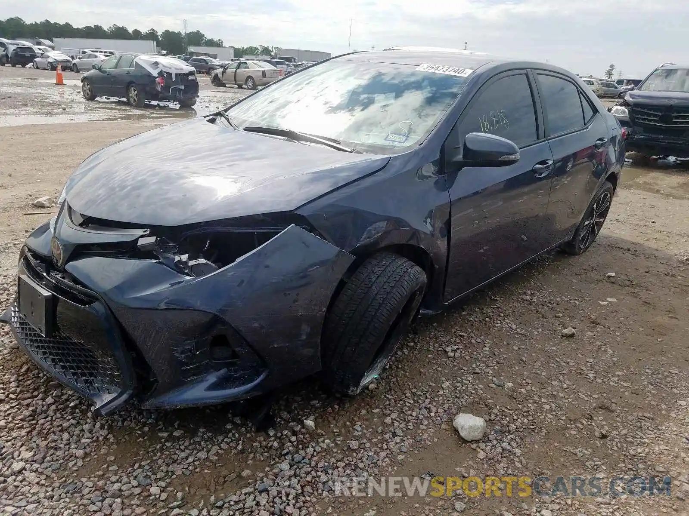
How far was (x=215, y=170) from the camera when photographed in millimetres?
2342

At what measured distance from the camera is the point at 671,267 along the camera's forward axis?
470 centimetres

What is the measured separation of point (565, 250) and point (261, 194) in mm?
3535

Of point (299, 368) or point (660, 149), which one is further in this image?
point (660, 149)

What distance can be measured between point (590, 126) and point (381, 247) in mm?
2723

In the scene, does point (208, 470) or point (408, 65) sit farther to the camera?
point (408, 65)

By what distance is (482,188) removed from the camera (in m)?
2.87

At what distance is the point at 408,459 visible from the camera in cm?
219

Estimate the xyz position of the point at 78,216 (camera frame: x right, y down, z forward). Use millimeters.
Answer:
(-1121, -173, 2221)

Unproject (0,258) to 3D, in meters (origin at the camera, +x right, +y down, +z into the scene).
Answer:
(-2.41, 0.00, 3.69)

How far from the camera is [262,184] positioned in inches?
85.5

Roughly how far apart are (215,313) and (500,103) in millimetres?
2244

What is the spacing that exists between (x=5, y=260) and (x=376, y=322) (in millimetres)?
2863

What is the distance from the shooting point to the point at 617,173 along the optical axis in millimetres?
4742

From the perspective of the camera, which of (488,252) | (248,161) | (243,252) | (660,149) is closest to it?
(243,252)

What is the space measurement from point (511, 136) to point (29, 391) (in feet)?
9.57

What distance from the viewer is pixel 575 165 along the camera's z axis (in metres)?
3.83

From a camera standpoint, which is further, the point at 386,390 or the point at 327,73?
the point at 327,73

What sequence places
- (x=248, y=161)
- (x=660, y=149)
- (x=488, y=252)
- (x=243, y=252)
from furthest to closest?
1. (x=660, y=149)
2. (x=488, y=252)
3. (x=248, y=161)
4. (x=243, y=252)

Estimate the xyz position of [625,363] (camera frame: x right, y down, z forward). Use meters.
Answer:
(1.66, 0.62, 3.11)

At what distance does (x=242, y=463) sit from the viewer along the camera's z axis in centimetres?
207

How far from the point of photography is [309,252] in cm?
200

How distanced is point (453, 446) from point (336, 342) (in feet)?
2.26
